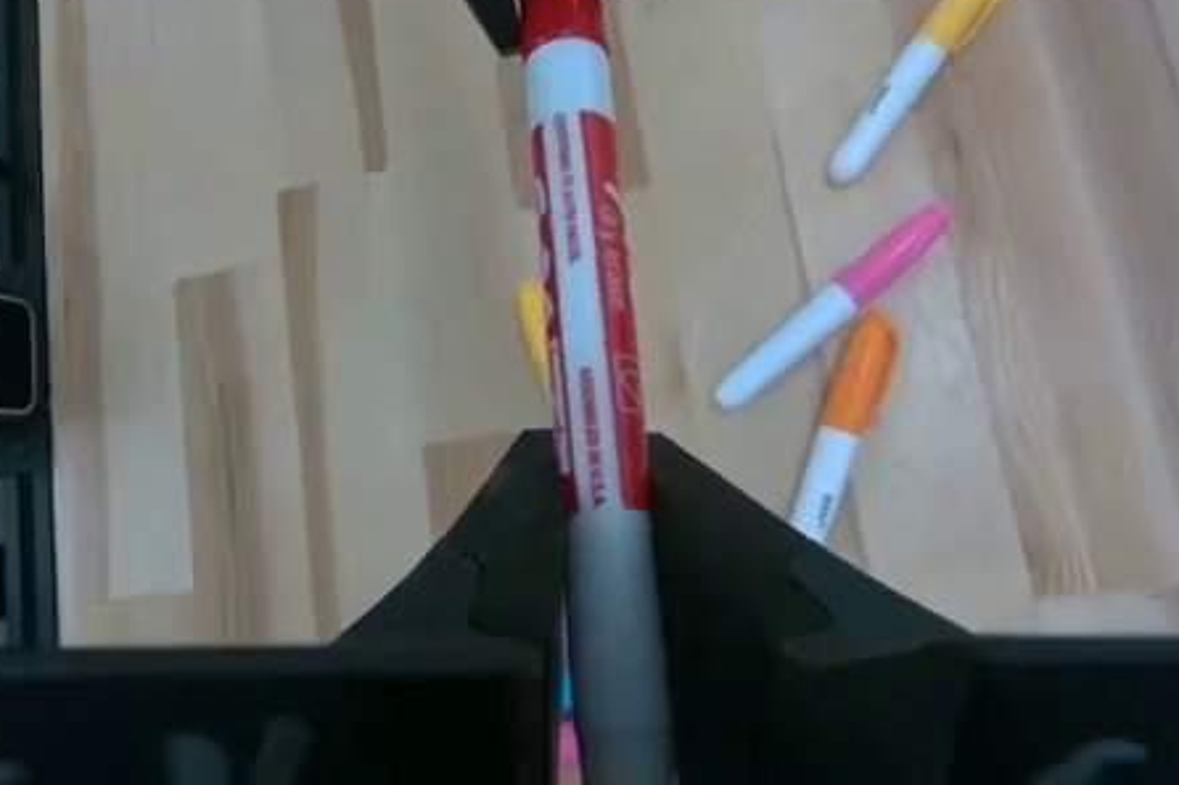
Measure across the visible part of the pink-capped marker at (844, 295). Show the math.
Real size ≈ 9.0 cm
Endpoints: (720, 402), (945, 210)
Size in pixels = √((945 - 720)² + (402 - 210)²) = 296 px
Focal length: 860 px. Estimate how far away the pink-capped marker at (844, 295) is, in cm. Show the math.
Distance from the camera = focal length × real size / size in pixels = 860 × 9.0 / 296 = 26.1 cm
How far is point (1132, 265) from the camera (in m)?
0.257
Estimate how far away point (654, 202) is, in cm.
29.0
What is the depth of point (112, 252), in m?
0.327
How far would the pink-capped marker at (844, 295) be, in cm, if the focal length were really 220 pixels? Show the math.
Distance from the camera = focal length × real size / size in pixels = 220 × 9.0 / 296 = 6.7 cm
